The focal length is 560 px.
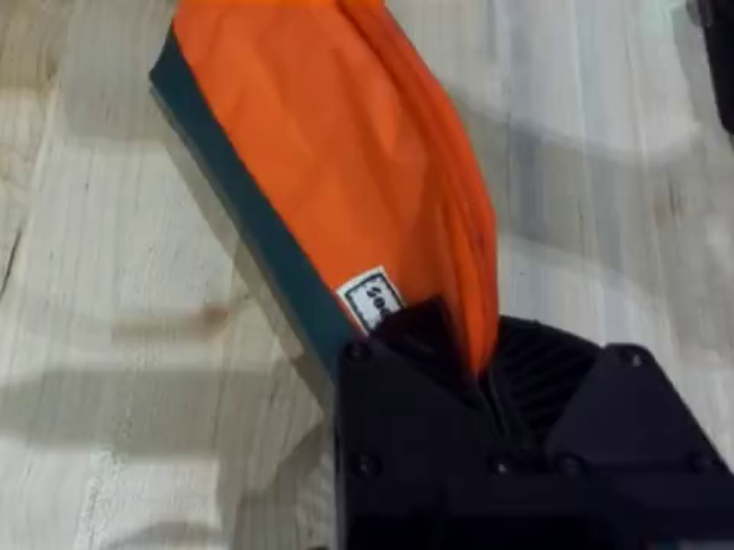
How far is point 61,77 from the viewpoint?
0.25 m

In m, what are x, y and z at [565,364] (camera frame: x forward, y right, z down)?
(0.162, 0.056, 0.025)

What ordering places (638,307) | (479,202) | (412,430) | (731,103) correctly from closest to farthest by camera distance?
(412,430) → (479,202) → (638,307) → (731,103)

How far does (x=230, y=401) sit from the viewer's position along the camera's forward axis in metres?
0.23

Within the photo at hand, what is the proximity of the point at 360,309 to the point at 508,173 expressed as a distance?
0.15 meters

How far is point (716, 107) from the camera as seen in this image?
0.38 m

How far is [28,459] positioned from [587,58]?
0.37 metres

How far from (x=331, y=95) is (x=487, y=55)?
0.556ft

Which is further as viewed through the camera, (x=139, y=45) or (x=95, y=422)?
(x=139, y=45)

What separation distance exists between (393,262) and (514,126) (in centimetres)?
16.4

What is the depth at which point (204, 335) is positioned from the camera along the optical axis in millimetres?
235

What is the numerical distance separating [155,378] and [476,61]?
246mm

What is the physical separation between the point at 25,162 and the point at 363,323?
165 mm

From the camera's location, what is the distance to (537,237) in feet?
0.99

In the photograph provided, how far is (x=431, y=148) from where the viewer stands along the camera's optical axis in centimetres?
18.7

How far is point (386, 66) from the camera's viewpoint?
191mm

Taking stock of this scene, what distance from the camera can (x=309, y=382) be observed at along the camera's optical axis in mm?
242

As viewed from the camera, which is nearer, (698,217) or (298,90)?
(298,90)

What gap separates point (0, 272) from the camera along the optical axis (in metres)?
0.22

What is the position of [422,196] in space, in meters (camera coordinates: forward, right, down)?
(0.190, 0.019, -0.027)

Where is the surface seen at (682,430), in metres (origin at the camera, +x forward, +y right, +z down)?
(0.142, 0.077, 0.038)

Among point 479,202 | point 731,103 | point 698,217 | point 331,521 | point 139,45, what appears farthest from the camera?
point 731,103

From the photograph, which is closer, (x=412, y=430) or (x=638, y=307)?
(x=412, y=430)
